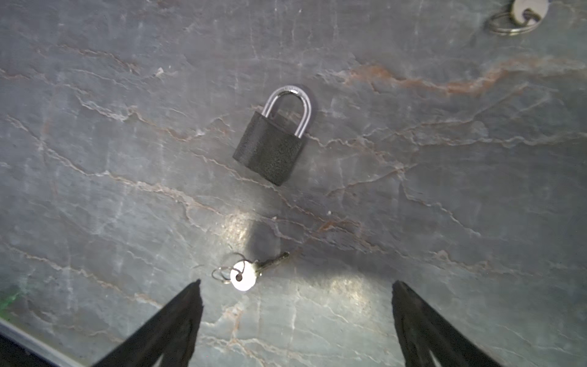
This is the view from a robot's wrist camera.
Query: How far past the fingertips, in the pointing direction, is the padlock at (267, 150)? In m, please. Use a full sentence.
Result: Counting only the direction the gripper points, the padlock at (267, 150) is ahead of the jaw tips by 0.046 m.
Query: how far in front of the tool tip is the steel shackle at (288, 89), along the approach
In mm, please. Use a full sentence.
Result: To be level with the steel shackle at (288, 89), the gripper must still advance 62 mm.
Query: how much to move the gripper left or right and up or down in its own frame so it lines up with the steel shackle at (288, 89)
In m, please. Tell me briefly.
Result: Go 0.003 m to the left and 0.076 m up.
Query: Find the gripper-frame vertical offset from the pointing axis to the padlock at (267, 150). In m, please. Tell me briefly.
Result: You'd move 0.048 m up.
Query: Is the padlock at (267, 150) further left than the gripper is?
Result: Yes.
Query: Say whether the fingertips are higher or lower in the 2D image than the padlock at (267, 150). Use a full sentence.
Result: In the 2D image, the fingertips appear lower than the padlock at (267, 150).
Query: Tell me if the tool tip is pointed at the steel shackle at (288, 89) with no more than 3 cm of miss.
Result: No.
